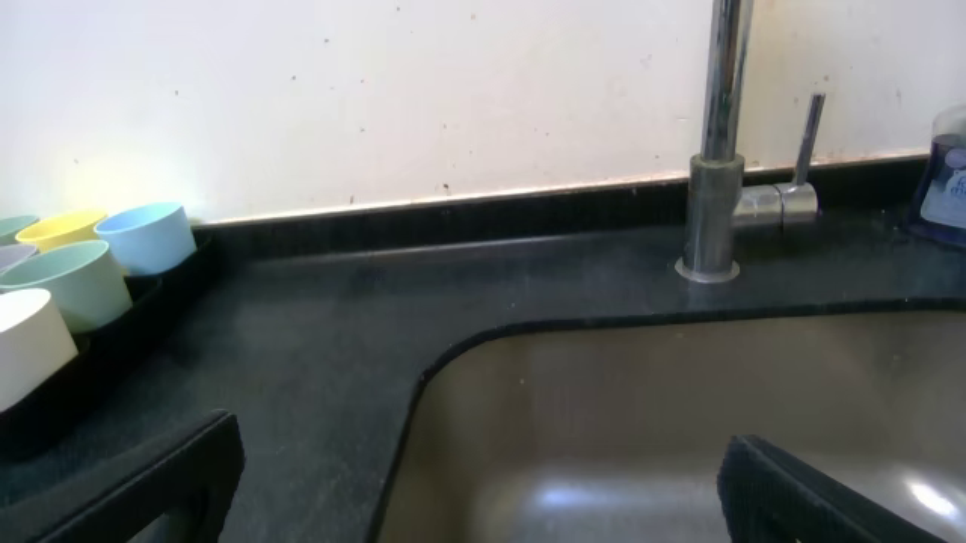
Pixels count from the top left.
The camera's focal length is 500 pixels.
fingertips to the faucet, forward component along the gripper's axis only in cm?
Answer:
28.9
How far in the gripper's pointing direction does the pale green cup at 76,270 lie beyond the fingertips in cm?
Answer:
26.8
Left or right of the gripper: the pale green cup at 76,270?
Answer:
left
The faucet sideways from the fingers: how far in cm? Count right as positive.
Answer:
18.1
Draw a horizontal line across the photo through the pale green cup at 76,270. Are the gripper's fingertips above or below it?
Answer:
below
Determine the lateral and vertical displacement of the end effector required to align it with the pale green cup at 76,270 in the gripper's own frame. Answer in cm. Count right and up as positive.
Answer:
-32.5, -10.4
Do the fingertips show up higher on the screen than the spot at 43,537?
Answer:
yes
